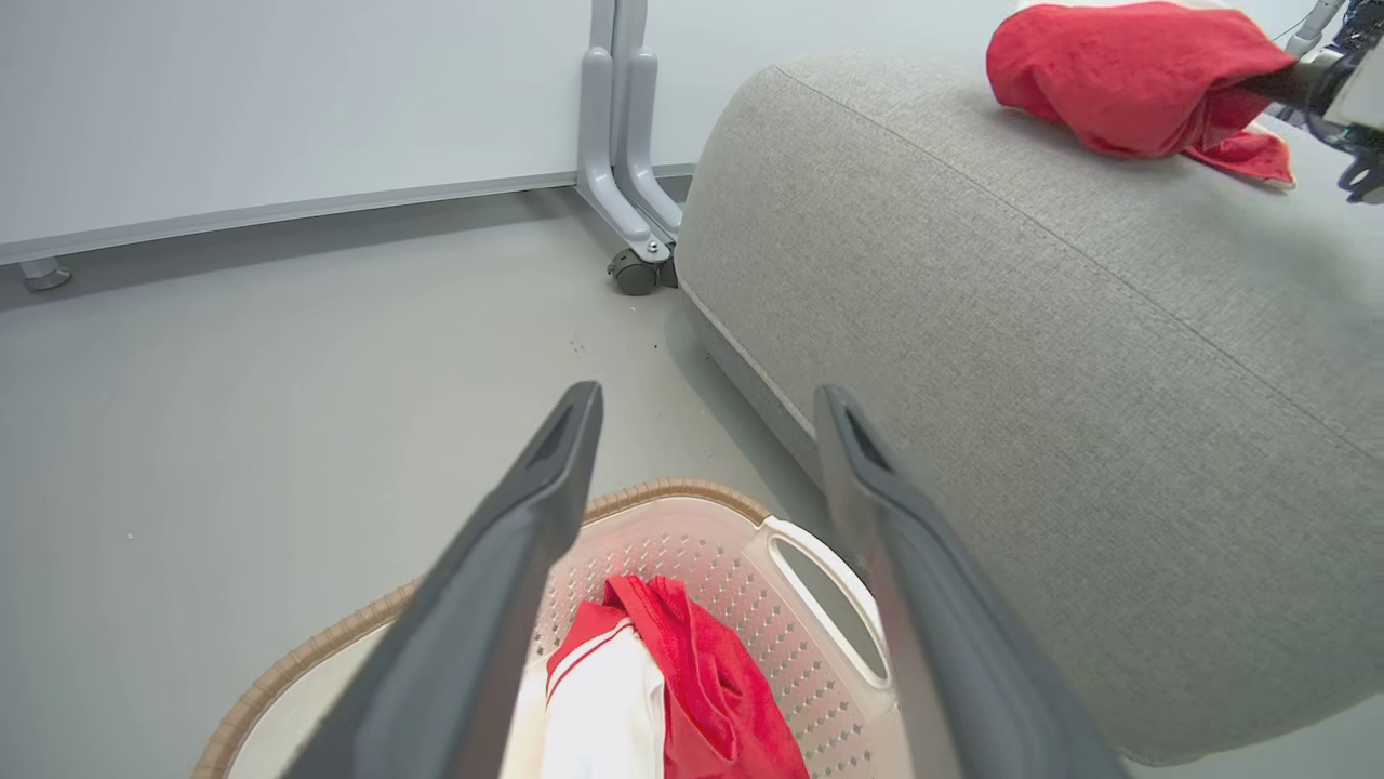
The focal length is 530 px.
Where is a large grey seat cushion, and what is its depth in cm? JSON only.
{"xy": [1088, 317], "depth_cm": 26.2}
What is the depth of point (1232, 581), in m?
0.226
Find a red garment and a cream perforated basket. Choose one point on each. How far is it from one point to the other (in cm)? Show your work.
Red garment: at (1127, 71), depth ~ 27.3 cm
Cream perforated basket: at (684, 531), depth ~ 33.9 cm
Offset in the image plane ~ 35.7 cm
Depth offset = 33.9 - 27.3 = 6.6 cm
Straight-line distance = sqrt(offset in the image plane**2 + depth offset**2) = sqrt(35.7**2 + 6.6**2) = 36.3 cm
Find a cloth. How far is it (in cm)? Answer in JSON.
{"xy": [602, 731], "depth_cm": 27.8}
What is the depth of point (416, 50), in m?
0.528
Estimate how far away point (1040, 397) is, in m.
0.275
